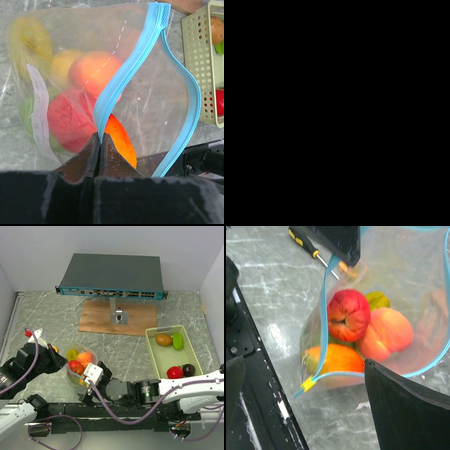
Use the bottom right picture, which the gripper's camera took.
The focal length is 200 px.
1. Is it the case that the spot at pixel (x=446, y=425) is closer to the camera than the red fruit located at (x=348, y=315)? Return a boolean.
True
2. dist the orange fruit located at (x=335, y=359) to the red fruit located at (x=348, y=315), in centimetres? Number only.
5.9
3. What's the camera's distance to the orange fruit located at (x=335, y=359), in centimetres? Number only.
26.9
